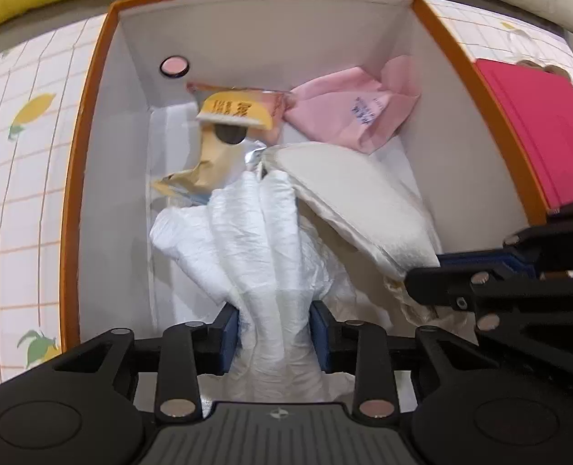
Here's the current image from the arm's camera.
Checking: how far is the surface at (467,305) from my camera right now?
=> ~11.4 cm.
The surface at (130,196) and the surface at (507,143): which of them is farther from the lens?
=> The surface at (130,196).
Would you say the surface at (352,18) sits under 40 cm away from the camera?
=> Yes.
Camera-to-surface at (406,275) range?
=> ~14.2 cm.
How much more remote from the camera is the surface at (143,164) than the surface at (253,245)?
=> ~8.4 cm.
What's the as-the-crow-flies distance from the surface at (406,275) to the surface at (507,143)?
=> ~9.4 cm.
The surface at (143,164) from the surface at (253,245), distance?
=> ~13.5 cm.
How long would a straight line from the surface at (130,196) to the surface at (467,305) be?
=> ~18.7 cm.
